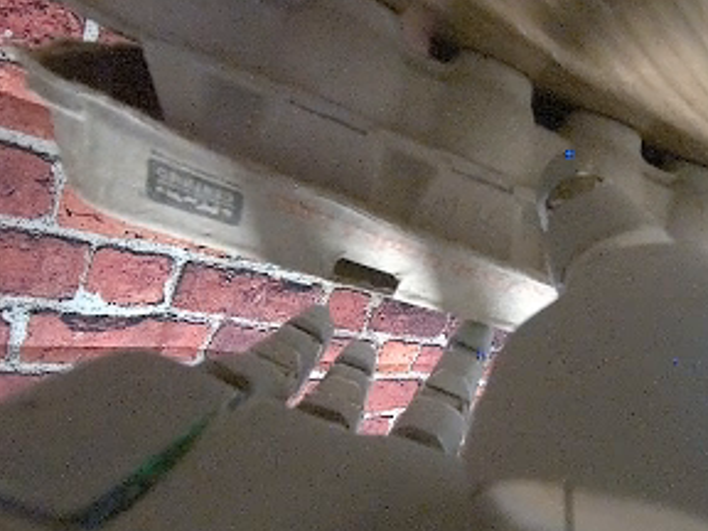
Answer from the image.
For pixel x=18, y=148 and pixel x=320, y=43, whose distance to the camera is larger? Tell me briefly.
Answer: Pixel x=18, y=148 is further away.
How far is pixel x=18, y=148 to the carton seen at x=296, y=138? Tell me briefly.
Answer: Roughly 53.5 centimetres.
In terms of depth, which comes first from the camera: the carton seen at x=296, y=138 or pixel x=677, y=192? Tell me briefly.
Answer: It's the carton seen at x=296, y=138.
